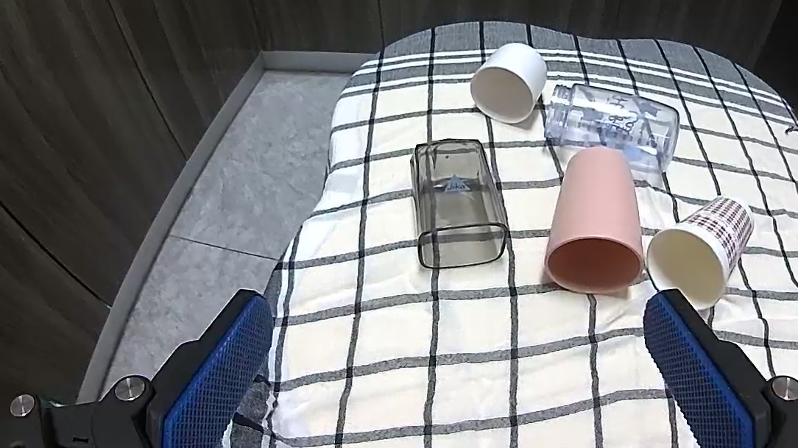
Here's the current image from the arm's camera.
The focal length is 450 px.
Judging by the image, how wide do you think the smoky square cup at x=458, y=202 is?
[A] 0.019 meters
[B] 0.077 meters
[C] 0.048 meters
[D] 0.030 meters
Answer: B
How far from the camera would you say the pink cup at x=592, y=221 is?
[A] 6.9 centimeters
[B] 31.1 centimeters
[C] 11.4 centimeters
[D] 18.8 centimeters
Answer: B
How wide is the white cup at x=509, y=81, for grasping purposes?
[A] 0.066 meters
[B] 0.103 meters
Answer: A
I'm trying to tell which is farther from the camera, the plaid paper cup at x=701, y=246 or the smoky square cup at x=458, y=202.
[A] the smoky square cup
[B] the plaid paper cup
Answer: A
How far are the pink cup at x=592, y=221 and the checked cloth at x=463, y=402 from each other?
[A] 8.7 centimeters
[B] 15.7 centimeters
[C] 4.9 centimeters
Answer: B
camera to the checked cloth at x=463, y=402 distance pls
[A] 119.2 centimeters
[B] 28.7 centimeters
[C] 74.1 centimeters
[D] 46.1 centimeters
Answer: B
